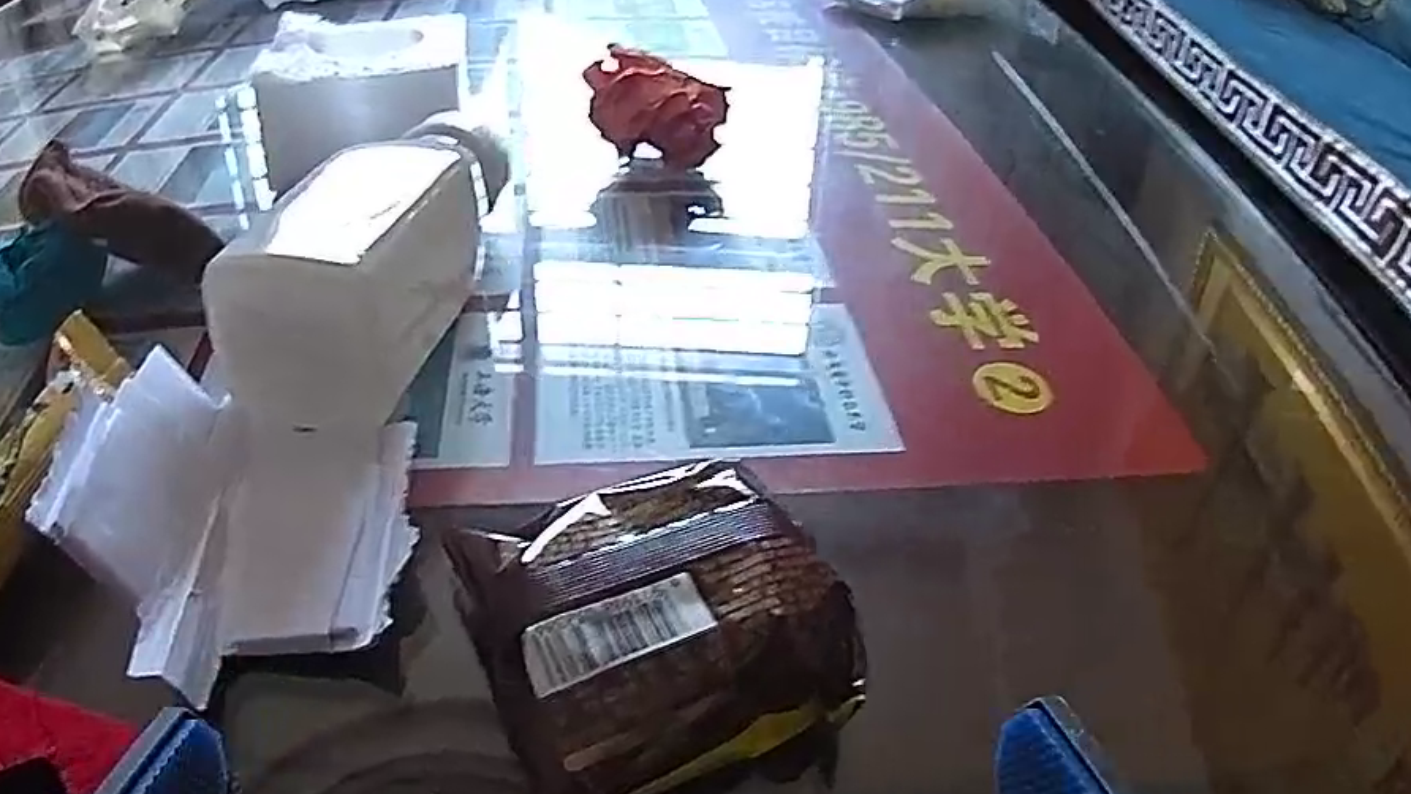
Q: gripper aperture needed for the brown wrapper at pixel column 666, row 631, in cm?
A: 6.8 cm.
Q: Please report the distance between the lens and the brown wrapper at pixel column 666, row 631. Report lengths in cm.
A: 17.3 cm.
